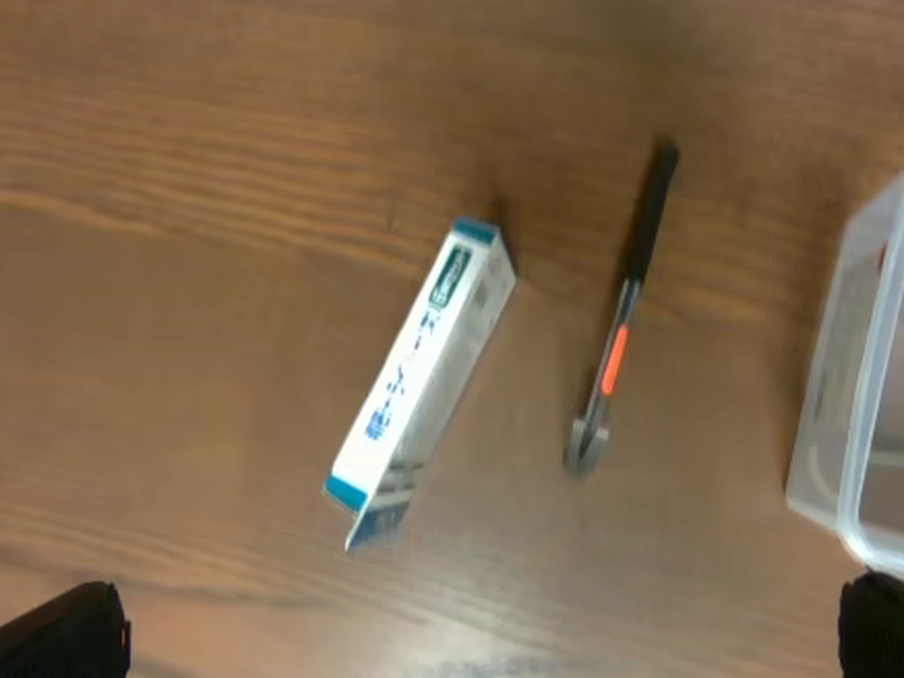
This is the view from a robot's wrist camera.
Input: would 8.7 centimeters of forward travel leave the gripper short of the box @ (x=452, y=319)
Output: Yes.
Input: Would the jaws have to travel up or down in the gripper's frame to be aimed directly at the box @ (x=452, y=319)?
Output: Down.
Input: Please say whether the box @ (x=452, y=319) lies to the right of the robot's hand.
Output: No.
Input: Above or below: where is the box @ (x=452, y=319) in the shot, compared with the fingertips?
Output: Above.
